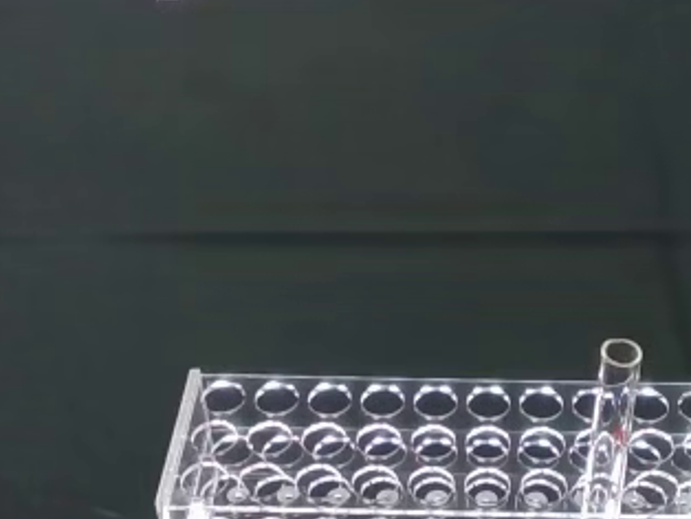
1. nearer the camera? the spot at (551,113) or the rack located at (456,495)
the rack located at (456,495)
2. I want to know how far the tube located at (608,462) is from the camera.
about 56.1 cm
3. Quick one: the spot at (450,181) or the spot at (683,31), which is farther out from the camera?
the spot at (683,31)
